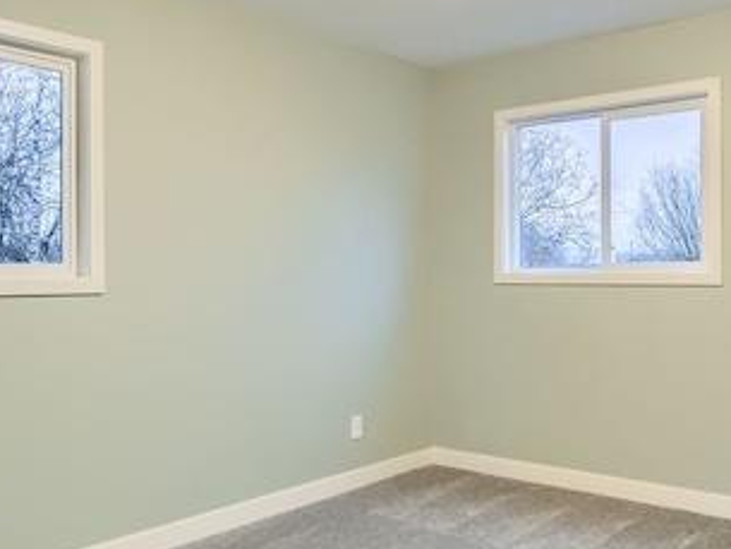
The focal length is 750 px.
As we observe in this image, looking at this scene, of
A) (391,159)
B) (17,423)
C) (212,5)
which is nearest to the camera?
(17,423)

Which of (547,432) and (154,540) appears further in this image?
(547,432)

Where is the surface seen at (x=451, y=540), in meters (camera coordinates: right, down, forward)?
(0.38, 1.15, 3.19)

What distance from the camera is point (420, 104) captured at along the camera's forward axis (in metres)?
4.52

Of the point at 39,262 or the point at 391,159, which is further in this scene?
the point at 391,159

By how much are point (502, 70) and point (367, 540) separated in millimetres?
2599

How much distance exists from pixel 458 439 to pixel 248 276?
1.65 metres

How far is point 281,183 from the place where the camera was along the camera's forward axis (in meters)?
3.76

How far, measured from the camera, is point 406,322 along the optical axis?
14.4 feet

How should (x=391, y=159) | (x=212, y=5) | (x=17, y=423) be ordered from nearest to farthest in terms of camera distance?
(x=17, y=423) < (x=212, y=5) < (x=391, y=159)

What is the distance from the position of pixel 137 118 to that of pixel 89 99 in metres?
0.20

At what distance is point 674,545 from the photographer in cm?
299

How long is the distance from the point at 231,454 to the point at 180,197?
117 cm

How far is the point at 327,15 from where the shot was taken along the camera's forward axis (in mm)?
3635

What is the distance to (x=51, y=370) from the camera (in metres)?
2.99

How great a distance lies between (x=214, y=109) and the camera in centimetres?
350

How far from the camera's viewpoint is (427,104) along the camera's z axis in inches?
179

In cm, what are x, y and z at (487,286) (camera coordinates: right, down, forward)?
(71, 7, 426)

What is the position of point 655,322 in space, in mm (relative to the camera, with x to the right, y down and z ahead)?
(1434, 236, 3552)

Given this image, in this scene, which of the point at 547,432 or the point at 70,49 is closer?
the point at 70,49

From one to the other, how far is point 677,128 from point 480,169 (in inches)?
45.0

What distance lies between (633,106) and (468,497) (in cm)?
216

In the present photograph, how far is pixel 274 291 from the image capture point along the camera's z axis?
372cm
